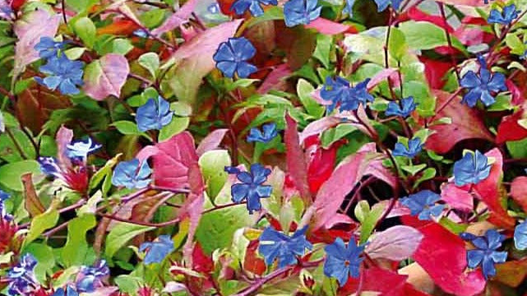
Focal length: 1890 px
The estimated length of the pink leaf at pixel 296,159 is 46 millimeters.
